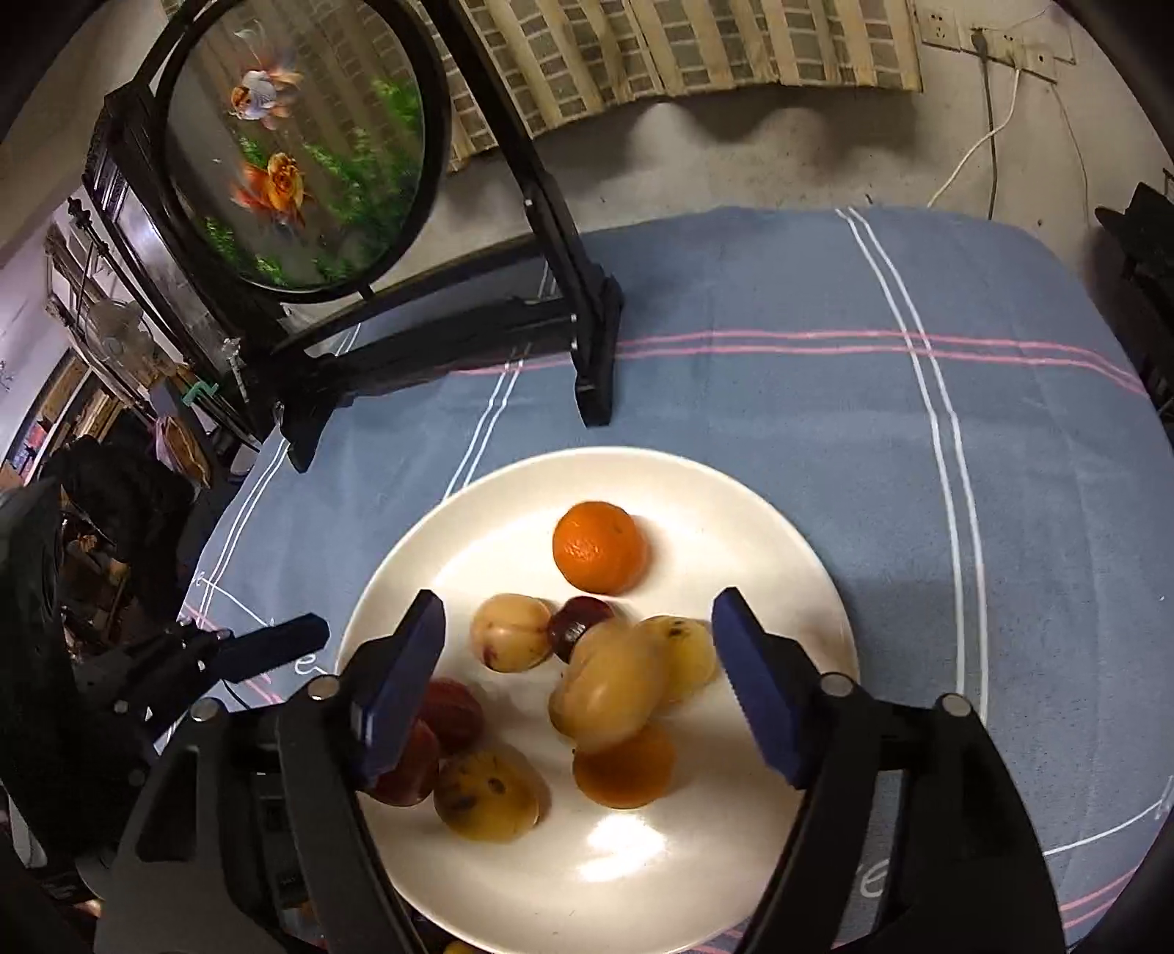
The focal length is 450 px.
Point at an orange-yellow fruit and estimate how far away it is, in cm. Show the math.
Pixel: (601, 548)
Edge pixels: (569, 509), (629, 588)
Span in the image = sqrt((629 - 569)^2 + (588 - 509)^2) = 99 px
Physical span ≈ 4.5 cm
Depth = focal length * physical span / span in the image = 450 * 4.5 / 99 = 20.5 cm
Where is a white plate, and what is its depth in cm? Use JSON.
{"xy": [715, 836], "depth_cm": 13.2}
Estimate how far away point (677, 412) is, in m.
0.268
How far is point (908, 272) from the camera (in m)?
0.242
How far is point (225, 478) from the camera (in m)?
1.496
